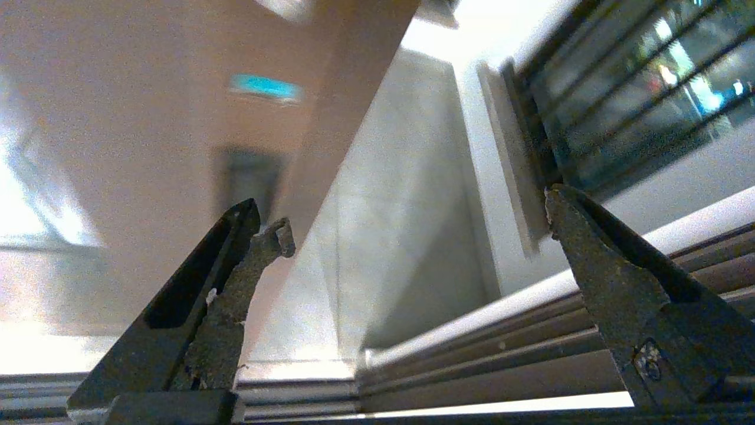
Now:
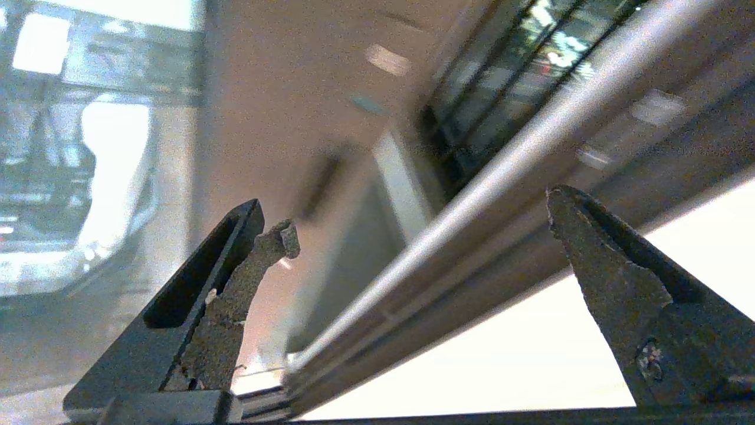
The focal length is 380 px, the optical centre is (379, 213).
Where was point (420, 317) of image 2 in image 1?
[547, 350]
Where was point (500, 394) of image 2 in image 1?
out of view
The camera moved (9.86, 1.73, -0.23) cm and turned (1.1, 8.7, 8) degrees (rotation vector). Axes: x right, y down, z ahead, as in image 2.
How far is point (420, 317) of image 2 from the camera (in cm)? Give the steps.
Match in image 1: (547, 350)
Lens distortion: small
Corrected for the turn = (547, 350) rotated by (-1.1, -8.7, -8) degrees = (500, 331)
Parallax in x = 500 − 420 = 80 px
Pixels from centre = 500 − 379 = 121 px
Depth = (focal length × move right − pixels from centre × move ahead) / parallax = (380 × 9.86 − 121 × (-0.23)) / 80 = (3746.8 − (-27.83)) / 80 = 3774.63 / 80 = 47.2 cm
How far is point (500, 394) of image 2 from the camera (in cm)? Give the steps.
Match in image 1: out of view, so can't triangulate
Estimated depth ≈ 39.7 cm
